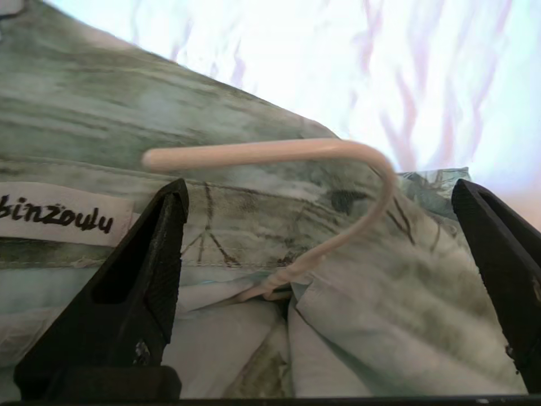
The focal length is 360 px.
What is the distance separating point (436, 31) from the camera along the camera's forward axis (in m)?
0.36

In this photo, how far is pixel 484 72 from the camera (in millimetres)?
337

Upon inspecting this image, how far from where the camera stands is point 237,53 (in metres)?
0.46

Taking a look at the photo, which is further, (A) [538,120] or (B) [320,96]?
(B) [320,96]

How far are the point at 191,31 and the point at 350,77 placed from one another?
0.775 ft

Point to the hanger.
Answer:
(326, 150)

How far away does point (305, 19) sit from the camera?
16.90 inches

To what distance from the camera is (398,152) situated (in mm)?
354

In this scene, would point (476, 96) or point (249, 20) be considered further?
point (249, 20)

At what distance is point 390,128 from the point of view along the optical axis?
0.36m

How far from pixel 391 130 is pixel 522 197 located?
13.3cm

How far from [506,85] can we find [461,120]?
5.1 centimetres

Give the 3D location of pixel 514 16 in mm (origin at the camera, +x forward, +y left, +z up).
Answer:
(336, -237, 182)

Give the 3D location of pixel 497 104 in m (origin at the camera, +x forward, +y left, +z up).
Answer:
(0.327, -0.214, 0.093)

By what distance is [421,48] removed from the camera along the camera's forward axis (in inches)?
14.41

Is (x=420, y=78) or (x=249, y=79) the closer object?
(x=420, y=78)

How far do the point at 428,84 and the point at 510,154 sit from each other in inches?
4.09

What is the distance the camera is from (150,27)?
52.0 centimetres
